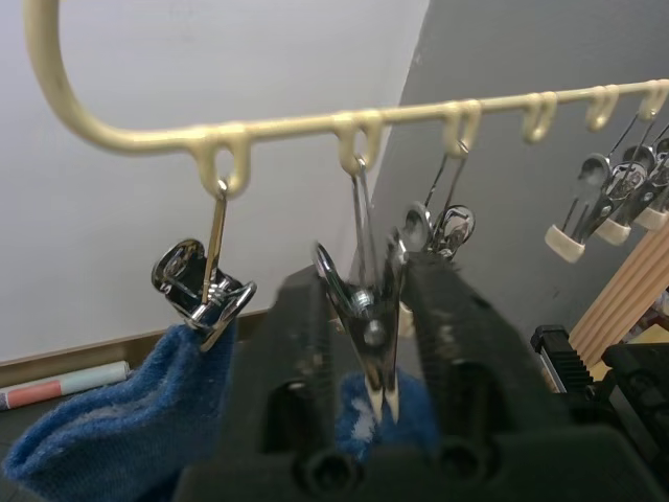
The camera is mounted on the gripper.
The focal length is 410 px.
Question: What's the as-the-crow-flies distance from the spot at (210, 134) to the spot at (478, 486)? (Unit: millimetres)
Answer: 102 millimetres.

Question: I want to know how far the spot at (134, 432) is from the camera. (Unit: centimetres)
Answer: 14.5 centimetres.

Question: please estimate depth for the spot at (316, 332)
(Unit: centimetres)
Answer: 7.9 centimetres.

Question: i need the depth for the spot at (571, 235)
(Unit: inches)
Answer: 7.1 inches.

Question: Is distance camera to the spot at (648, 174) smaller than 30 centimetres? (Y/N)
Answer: Y.

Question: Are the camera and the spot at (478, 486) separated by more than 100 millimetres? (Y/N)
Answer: N.

